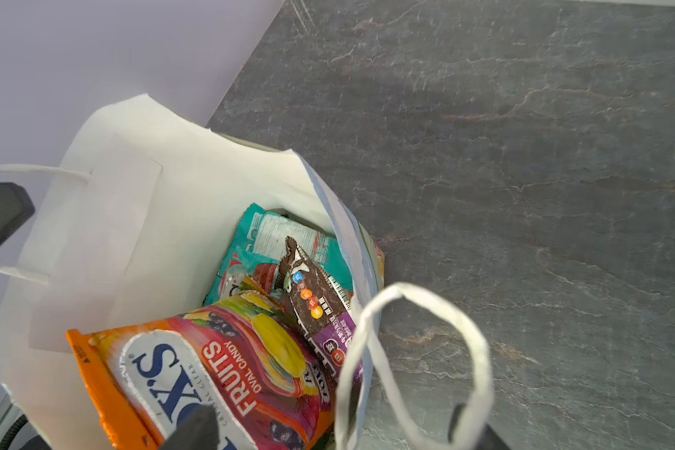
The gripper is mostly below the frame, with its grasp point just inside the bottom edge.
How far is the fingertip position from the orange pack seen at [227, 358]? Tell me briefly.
roughly 12.6cm
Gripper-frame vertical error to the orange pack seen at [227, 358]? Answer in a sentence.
It's 6.5cm down.
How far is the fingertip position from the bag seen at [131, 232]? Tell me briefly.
roughly 20.2cm
